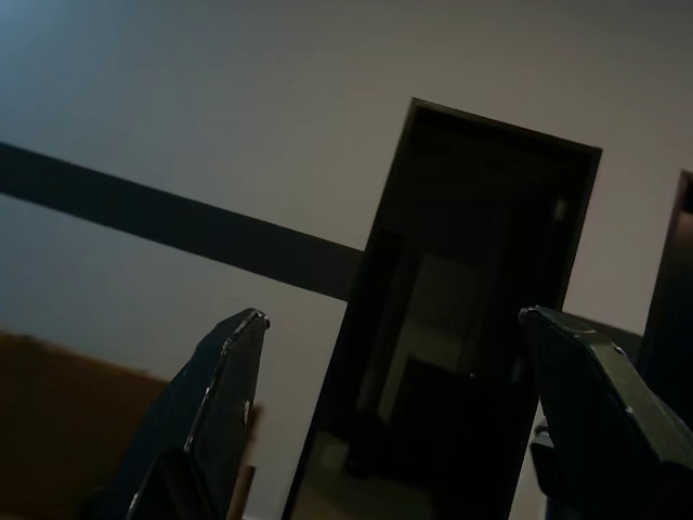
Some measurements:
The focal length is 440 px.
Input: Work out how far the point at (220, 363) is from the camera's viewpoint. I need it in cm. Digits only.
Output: 8
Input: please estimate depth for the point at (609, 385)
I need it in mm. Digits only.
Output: 76
